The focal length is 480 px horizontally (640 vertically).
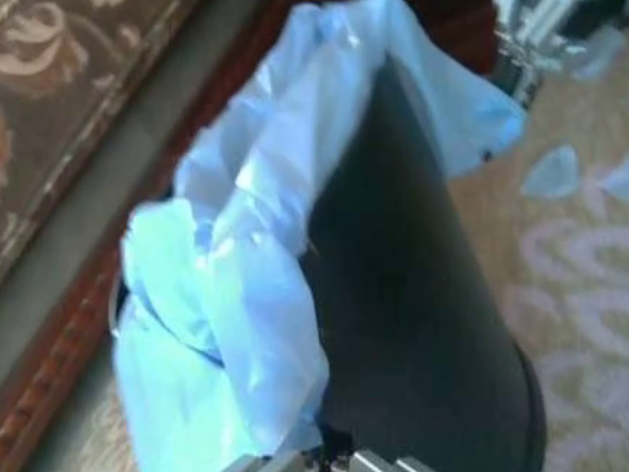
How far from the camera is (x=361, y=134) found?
0.241m

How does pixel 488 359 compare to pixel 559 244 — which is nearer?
pixel 488 359

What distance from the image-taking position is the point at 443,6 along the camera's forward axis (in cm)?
69.3

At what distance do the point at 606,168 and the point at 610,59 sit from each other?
0.143m

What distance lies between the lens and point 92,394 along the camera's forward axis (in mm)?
903

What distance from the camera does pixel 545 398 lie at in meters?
0.386

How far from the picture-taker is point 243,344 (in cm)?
17.6

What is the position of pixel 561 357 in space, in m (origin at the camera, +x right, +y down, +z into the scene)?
(0.206, 0.077, 0.399)

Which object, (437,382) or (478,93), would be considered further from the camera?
(478,93)

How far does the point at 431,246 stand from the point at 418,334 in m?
0.039

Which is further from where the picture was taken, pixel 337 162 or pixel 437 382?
pixel 437 382

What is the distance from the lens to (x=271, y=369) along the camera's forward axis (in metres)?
0.178

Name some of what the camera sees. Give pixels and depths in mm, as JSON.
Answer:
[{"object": "garbage bag", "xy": [232, 295], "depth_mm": 176}]

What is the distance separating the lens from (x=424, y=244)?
0.895 feet

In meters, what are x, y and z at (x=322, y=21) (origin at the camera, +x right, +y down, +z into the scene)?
(0.005, -0.109, 0.333)

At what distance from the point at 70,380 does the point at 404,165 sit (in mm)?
729

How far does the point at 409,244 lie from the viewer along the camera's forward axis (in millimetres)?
263

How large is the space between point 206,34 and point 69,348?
55.5 cm
